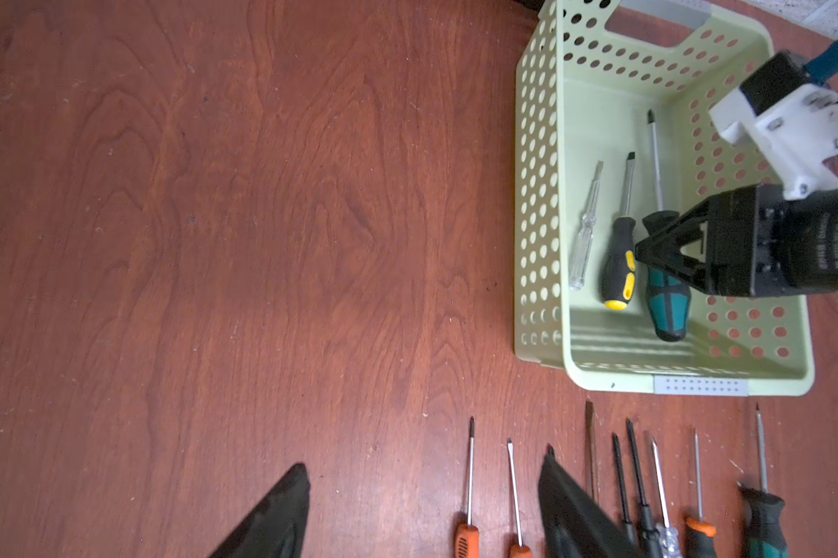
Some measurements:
Since the teal-and-black screwdriver at [668, 292] won't move, the orange screwdriver at [467, 534] must go to the right in the image to meet it.
Left/right direction to push the orange screwdriver at [467, 534] to the black-and-yellow screwdriver at [618, 274]: right.
To line up with the gripper, the pale green perforated bin at [592, 79] must be moved to the left in this image.
the on-screen vertical direction for getting the orange screwdriver at [467, 534] to the pale green perforated bin at [592, 79] is up
